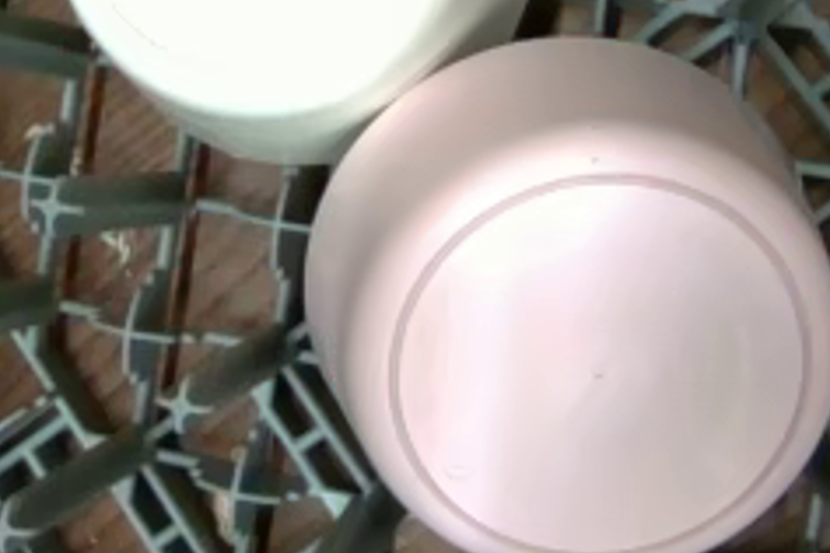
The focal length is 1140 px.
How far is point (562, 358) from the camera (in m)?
0.219
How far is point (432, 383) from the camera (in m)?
0.224
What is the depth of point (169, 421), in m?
0.334
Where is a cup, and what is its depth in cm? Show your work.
Pixel: (572, 306)
Edge pixels: (455, 65), (698, 550)
Apparent span = √((698 - 455)² + (550 - 65)²) = 542 px
Physical span ≈ 10.9 cm
Depth = focal length · physical span / apparent span = 1140 · 10.9 / 542 = 22.9 cm
